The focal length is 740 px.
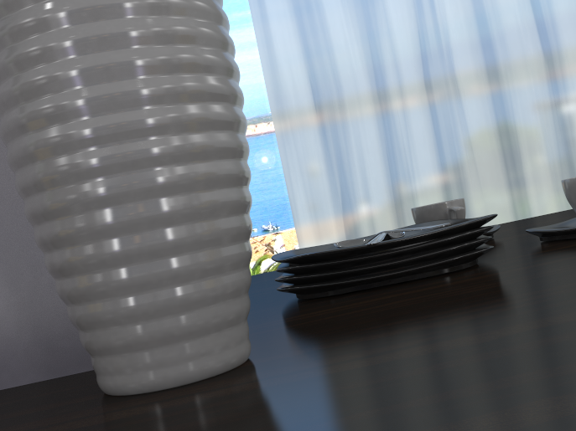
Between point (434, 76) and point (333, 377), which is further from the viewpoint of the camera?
point (434, 76)

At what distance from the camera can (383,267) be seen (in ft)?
2.31

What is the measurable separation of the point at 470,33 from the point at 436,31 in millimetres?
165

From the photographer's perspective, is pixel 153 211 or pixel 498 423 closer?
pixel 498 423

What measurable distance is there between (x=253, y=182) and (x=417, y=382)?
3.42m

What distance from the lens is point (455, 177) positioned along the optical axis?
3564 mm

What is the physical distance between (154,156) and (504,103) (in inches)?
135

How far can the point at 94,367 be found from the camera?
1.48 feet

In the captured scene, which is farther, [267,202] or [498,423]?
[267,202]

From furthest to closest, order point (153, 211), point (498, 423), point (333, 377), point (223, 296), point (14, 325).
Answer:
point (14, 325), point (223, 296), point (153, 211), point (333, 377), point (498, 423)

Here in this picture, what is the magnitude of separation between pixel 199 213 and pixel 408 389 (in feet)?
0.55

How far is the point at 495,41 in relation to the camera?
3607mm

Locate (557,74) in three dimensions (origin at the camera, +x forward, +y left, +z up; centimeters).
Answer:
(362, -133, 70)

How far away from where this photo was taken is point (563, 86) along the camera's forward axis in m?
3.62

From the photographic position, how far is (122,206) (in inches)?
16.0

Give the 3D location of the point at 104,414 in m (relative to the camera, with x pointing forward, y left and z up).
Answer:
(0.39, 0.10, -0.10)

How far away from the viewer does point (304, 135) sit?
3.54 m

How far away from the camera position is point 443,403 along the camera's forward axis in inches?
11.0

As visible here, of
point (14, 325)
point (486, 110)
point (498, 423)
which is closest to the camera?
point (498, 423)

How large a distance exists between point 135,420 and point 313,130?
3197 millimetres

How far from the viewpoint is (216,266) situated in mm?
430

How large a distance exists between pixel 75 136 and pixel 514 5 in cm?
354

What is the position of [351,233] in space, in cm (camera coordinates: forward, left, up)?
(352, -30, -8)
